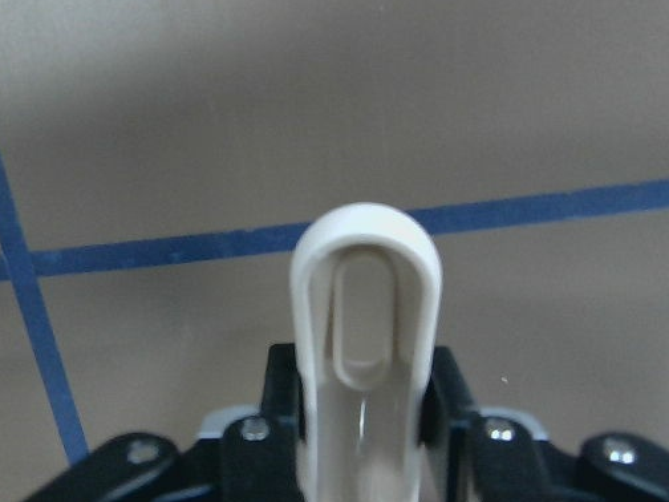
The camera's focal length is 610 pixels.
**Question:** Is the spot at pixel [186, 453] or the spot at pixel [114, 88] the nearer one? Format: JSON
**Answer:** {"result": "spot at pixel [186, 453]"}

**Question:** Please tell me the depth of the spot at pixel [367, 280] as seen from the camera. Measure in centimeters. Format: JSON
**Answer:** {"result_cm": 20}

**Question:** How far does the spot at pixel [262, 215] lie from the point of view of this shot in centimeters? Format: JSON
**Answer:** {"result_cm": 20}

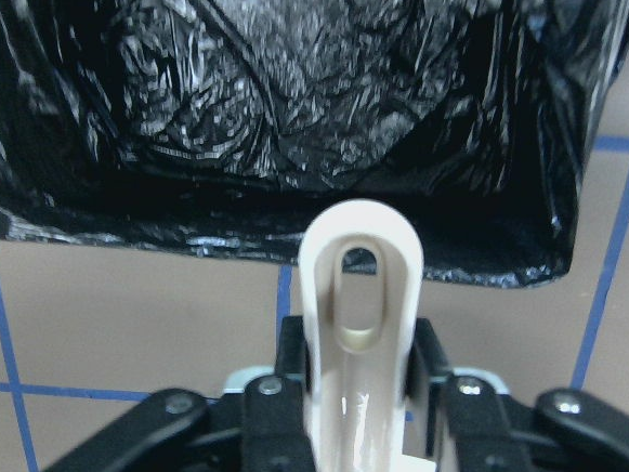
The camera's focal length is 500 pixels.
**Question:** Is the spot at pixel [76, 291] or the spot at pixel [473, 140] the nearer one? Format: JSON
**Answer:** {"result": "spot at pixel [473, 140]"}

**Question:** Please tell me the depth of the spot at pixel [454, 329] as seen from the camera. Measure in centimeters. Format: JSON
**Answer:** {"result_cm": 38}

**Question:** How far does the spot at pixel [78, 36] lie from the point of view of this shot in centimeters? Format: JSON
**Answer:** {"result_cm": 31}

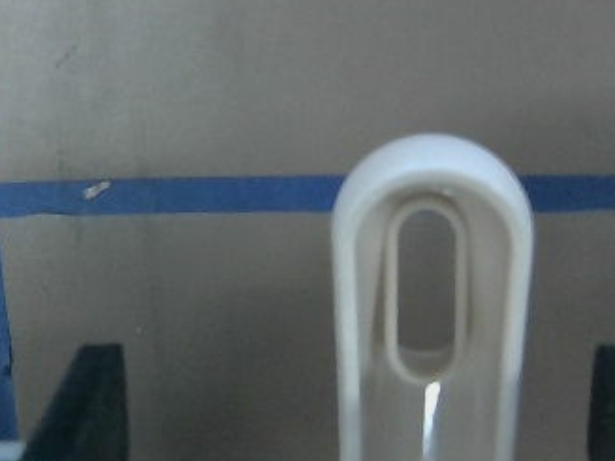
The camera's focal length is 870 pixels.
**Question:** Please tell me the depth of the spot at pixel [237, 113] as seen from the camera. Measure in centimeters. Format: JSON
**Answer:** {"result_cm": 22}

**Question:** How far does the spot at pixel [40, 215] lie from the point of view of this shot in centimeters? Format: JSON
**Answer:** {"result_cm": 24}

